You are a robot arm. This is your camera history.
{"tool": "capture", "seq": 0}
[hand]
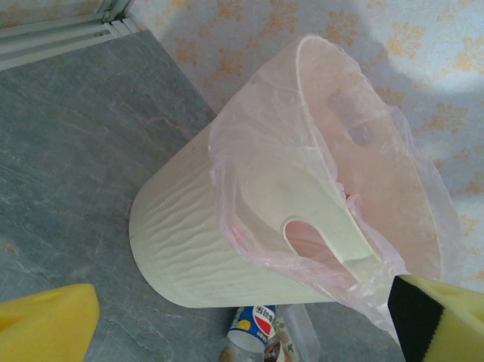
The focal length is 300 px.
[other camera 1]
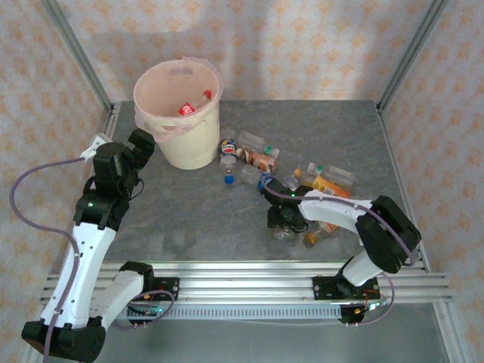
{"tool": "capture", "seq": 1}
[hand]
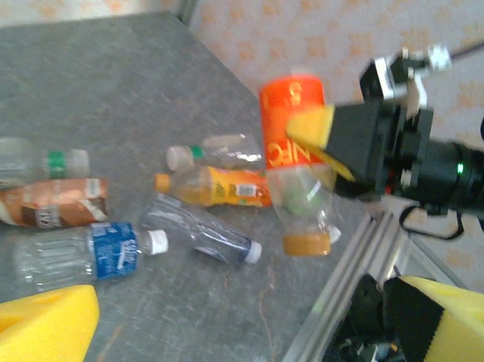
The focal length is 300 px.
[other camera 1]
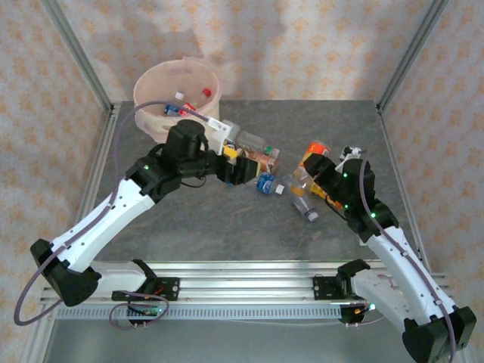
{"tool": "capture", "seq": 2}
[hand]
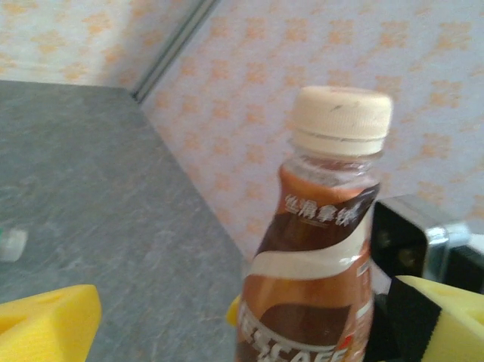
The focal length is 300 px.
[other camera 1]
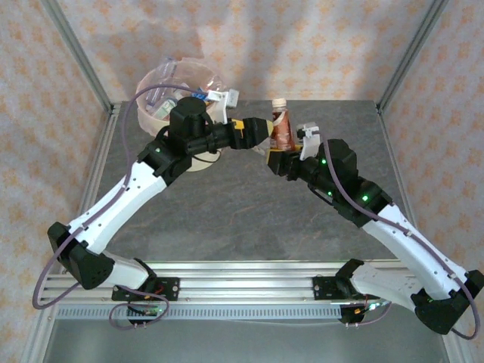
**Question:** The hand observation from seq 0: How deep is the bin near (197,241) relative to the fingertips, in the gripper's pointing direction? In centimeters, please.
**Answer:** 15.9 centimeters

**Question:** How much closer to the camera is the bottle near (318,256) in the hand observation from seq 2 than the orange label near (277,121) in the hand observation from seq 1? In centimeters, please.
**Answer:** 14.2 centimeters

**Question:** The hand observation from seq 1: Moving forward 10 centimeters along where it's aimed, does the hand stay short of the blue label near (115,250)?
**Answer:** Yes

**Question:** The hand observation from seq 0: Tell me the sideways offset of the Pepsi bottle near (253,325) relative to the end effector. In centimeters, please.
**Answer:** 1.7 centimeters to the right

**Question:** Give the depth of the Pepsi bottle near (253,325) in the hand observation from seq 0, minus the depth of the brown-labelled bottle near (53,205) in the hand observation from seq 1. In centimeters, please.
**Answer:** 7.5 centimeters

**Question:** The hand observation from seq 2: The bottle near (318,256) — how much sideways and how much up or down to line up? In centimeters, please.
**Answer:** 2.7 centimeters to the right; 0.3 centimeters up

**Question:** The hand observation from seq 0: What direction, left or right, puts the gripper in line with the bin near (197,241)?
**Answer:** Left

